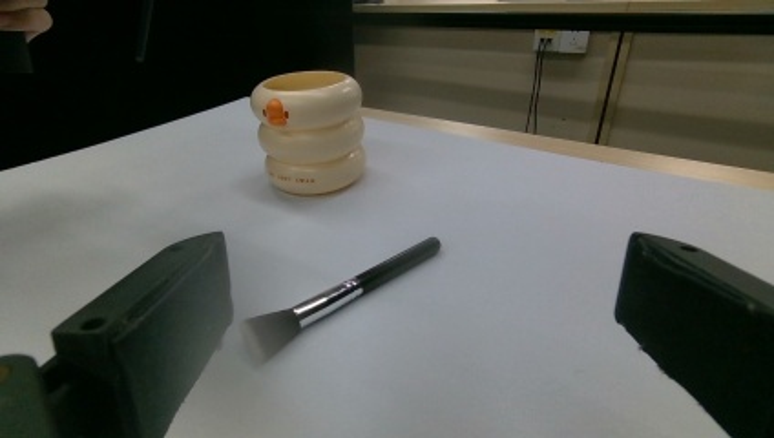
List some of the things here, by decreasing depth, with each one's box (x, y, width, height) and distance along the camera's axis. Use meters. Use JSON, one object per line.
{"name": "white power outlet", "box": [533, 29, 57, 24], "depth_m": 1.313}
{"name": "cream ribbed cup", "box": [250, 71, 115, 124], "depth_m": 0.343}
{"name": "makeup brush", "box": [241, 237, 199, 126], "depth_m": 0.225}

